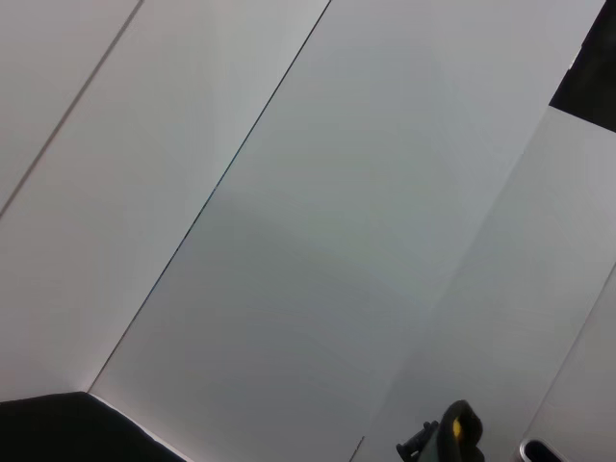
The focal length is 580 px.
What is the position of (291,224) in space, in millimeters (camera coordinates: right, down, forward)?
(-16, -14, 887)

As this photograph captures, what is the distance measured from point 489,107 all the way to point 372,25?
0.22 metres

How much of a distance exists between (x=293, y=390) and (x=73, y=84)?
0.52 meters

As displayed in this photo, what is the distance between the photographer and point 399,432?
1328mm

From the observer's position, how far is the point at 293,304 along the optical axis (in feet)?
2.85

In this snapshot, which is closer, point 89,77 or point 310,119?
point 89,77

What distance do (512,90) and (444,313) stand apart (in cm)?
62.7

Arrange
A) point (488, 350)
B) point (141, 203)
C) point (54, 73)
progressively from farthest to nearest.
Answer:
point (488, 350) > point (141, 203) > point (54, 73)

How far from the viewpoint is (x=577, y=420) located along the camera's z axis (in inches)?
53.63

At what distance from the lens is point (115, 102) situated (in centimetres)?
60.3

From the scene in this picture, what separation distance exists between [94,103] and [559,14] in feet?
2.39

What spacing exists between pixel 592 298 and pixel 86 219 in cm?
120.8

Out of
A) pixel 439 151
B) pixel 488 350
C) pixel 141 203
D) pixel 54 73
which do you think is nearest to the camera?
pixel 54 73

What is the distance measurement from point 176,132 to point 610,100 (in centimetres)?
347.3

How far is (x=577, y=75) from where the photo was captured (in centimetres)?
348.8

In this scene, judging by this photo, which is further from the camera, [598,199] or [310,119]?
[598,199]

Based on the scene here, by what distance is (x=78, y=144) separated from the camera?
585 millimetres

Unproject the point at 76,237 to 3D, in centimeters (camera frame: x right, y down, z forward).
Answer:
(-24.9, 0.4, 65.5)

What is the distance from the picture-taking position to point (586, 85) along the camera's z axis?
3494 millimetres

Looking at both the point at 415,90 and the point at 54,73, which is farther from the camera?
the point at 415,90

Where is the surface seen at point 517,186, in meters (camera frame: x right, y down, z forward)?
(0.533, -0.118, 1.457)

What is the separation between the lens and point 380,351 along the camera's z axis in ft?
2.81

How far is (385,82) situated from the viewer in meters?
0.91
